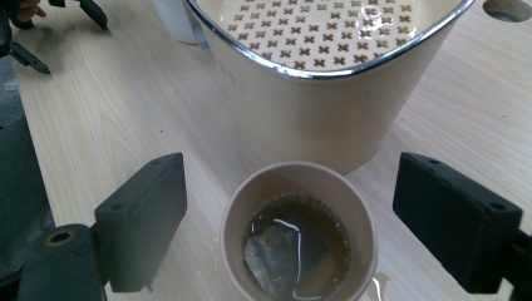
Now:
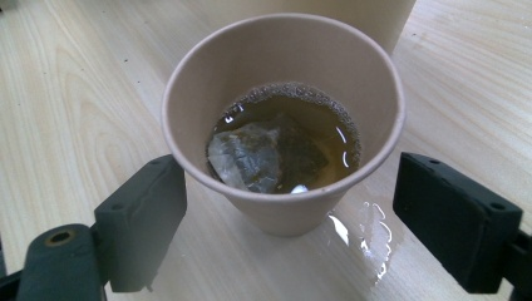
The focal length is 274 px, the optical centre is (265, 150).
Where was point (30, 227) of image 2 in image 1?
hidden
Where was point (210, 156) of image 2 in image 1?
[245, 256]
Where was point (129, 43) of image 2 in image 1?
[163, 113]
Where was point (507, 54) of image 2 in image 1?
[477, 142]
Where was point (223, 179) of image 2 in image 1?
[256, 277]
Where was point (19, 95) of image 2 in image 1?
[74, 161]
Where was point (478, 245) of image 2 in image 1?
on the gripper
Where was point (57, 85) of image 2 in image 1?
[104, 153]
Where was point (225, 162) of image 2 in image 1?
[256, 263]
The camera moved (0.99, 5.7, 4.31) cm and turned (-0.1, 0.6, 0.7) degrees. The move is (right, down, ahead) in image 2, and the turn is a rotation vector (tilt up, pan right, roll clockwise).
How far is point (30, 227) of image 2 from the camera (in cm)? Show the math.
Same point in image 1: hidden, so can't triangulate
Depth by eye ≈ 15.8 cm
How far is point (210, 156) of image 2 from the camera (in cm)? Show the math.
Same point in image 1: (245, 256)
Lens distortion: small
With the camera's turn undone = (245, 256) rotated by (0.1, -0.6, -0.7) degrees = (243, 256)
Parallax in y = 256 - 156 = 100 px
Pixels from centre = 256 - 150 = 106 px
Depth = (focal length · move down - pixels from centre · move ahead) / parallax = (274 · 5.7 - 106 · 4.31) / 100 = (1561.8 - 456.86) / 100 = 1104.94 / 100 = 11.0 cm
